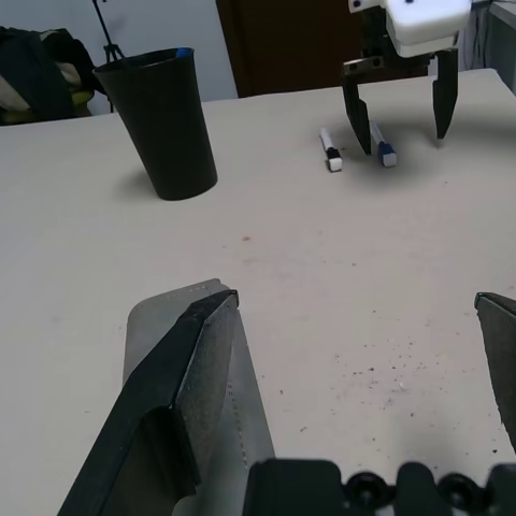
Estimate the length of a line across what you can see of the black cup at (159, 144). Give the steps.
Real size ≈ 13.1 cm
Edge pixels: (142, 55), (171, 199)
Apparent size = √((171 − 142)² + (199 − 55)²) = 147 px
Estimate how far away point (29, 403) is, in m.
0.212
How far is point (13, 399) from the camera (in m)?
0.216
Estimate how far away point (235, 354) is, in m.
0.189
